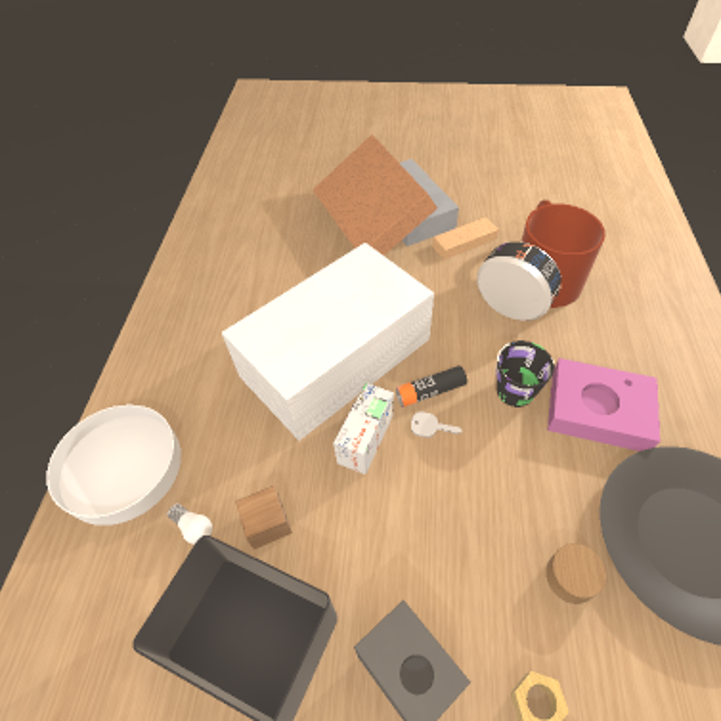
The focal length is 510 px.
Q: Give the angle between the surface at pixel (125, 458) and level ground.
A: 0 degrees
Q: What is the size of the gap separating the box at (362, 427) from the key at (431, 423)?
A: 1.9 centimeters
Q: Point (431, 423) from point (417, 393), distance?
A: 3.2 centimeters
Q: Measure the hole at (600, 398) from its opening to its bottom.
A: 1.0 centimeters
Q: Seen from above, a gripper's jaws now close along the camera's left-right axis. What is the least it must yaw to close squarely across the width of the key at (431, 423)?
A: 73 degrees
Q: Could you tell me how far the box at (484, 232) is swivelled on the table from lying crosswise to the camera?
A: 27 degrees
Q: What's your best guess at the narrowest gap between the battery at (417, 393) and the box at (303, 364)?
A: 2.5 centimeters
